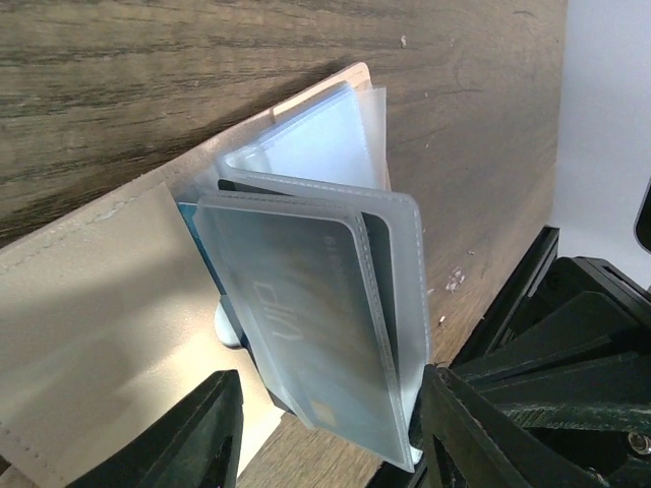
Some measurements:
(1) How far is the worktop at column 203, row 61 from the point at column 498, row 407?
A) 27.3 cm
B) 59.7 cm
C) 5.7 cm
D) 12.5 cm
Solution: D) 12.5 cm
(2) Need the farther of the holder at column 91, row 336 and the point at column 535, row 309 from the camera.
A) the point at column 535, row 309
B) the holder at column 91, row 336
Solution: A) the point at column 535, row 309
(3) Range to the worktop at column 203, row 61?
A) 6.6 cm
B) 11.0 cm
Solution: B) 11.0 cm
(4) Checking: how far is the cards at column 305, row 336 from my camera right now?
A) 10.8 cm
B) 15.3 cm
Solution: A) 10.8 cm
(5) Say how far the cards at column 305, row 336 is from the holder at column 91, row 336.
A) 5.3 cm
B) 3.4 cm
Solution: A) 5.3 cm
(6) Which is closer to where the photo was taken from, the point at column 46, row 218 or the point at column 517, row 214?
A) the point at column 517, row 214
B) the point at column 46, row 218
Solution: B) the point at column 46, row 218
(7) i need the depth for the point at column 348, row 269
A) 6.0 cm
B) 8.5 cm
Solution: B) 8.5 cm
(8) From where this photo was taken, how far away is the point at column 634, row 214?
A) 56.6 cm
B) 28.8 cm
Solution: A) 56.6 cm
